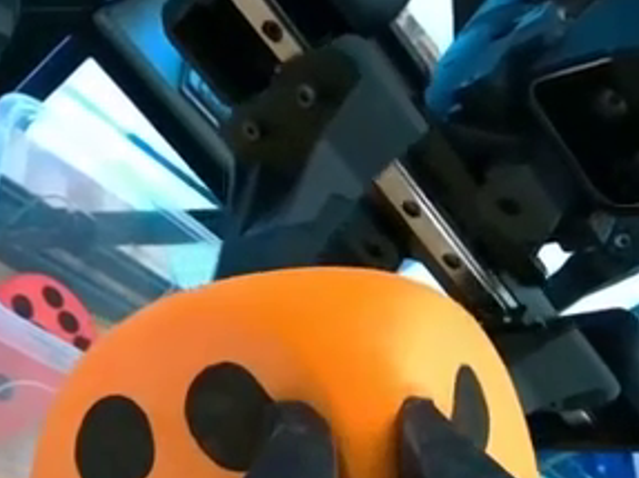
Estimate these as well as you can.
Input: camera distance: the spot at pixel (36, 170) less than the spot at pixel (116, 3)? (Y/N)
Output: Y
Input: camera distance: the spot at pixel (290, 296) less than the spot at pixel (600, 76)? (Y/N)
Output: Y
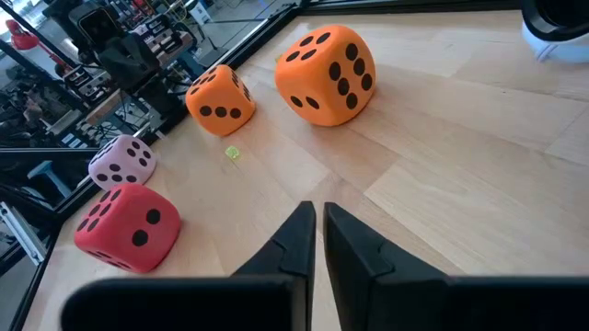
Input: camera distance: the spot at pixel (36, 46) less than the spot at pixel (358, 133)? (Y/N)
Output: N
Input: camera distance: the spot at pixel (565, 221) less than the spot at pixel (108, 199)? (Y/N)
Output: Y
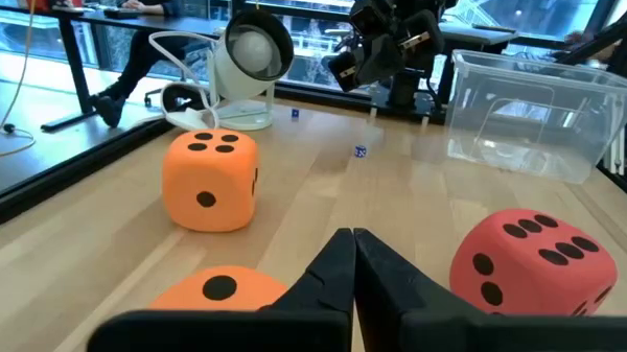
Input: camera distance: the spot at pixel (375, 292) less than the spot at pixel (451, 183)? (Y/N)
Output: Y
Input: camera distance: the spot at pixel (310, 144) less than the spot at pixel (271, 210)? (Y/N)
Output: N
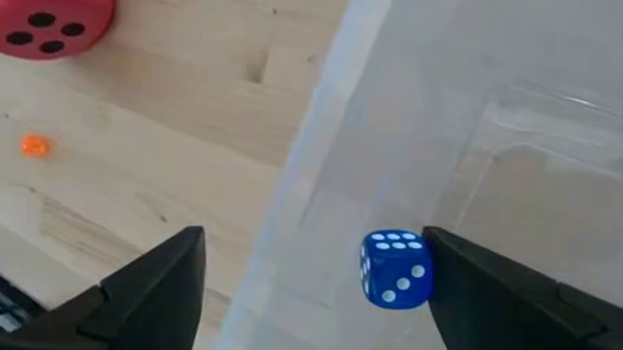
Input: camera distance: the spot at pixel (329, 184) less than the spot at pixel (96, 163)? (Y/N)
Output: Y
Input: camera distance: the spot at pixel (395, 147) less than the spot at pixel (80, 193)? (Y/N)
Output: Y
